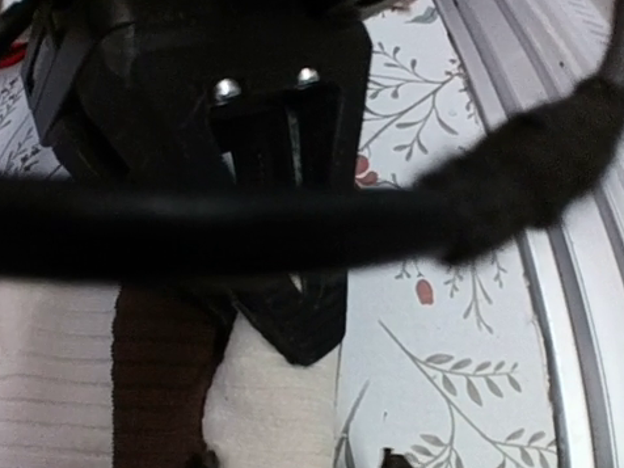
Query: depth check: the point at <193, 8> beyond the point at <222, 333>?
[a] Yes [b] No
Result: b
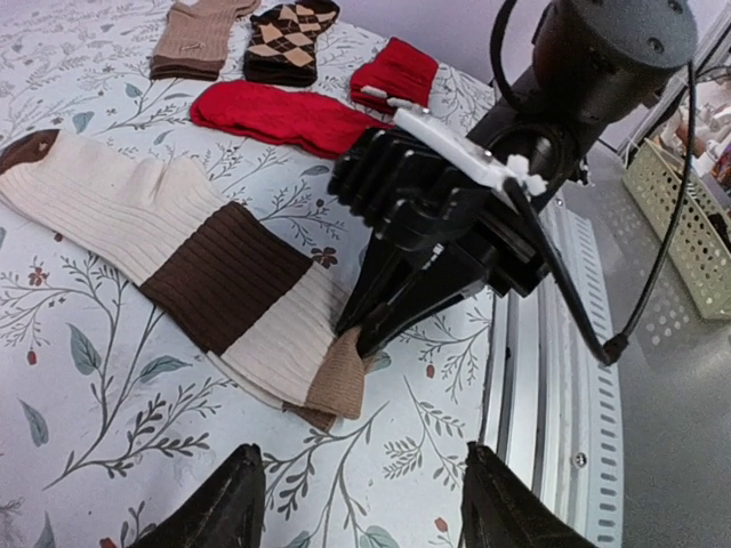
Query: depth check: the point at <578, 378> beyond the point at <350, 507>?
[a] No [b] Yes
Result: b
